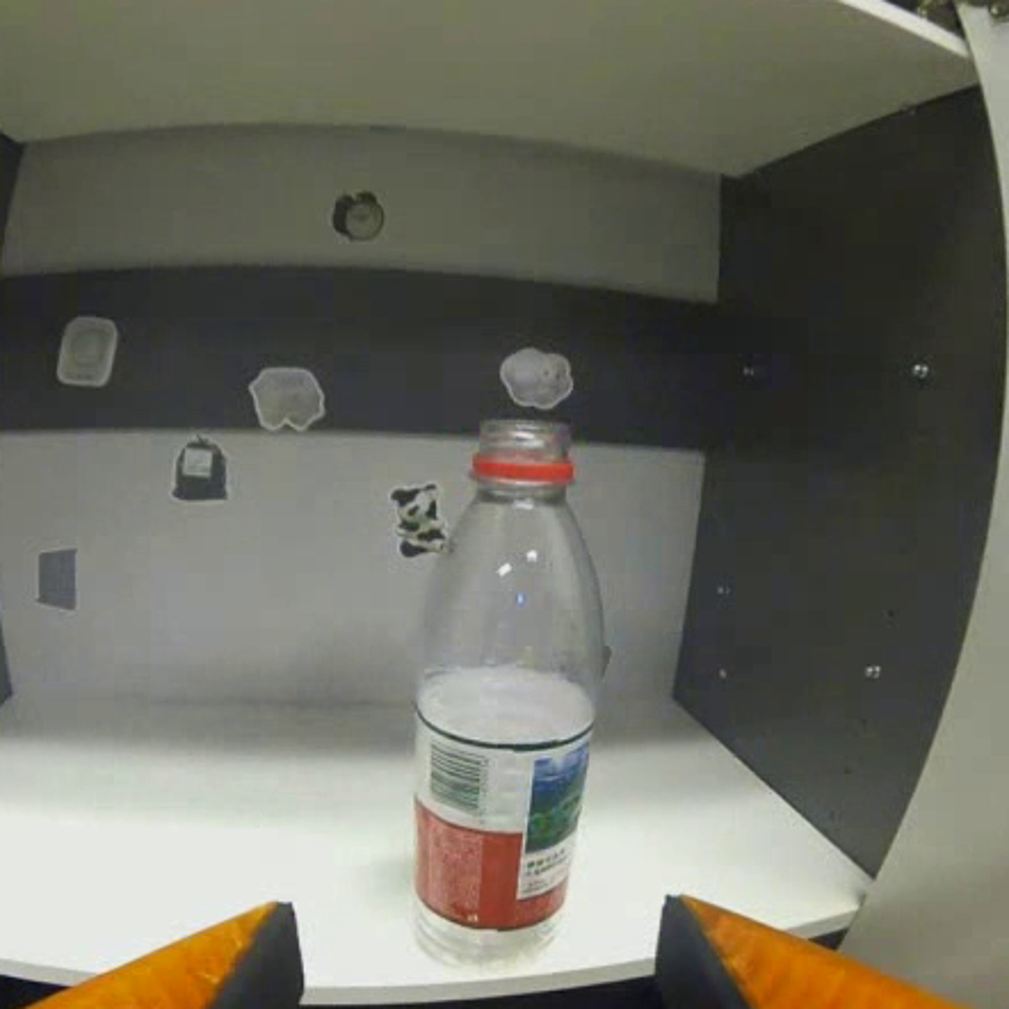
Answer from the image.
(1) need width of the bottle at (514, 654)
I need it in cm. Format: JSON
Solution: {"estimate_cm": 5.4}
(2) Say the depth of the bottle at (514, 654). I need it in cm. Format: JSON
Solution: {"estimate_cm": 21.0}
